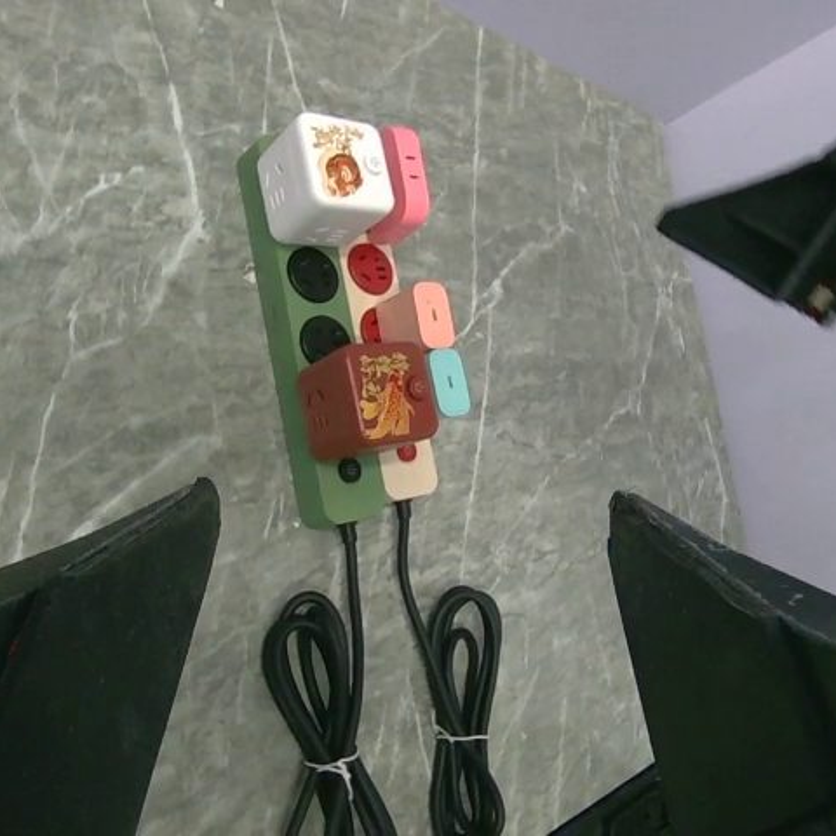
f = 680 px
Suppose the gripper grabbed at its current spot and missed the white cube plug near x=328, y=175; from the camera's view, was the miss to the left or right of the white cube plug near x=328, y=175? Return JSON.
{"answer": "right"}
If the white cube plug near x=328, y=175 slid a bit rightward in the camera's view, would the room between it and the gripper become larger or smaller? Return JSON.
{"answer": "smaller"}
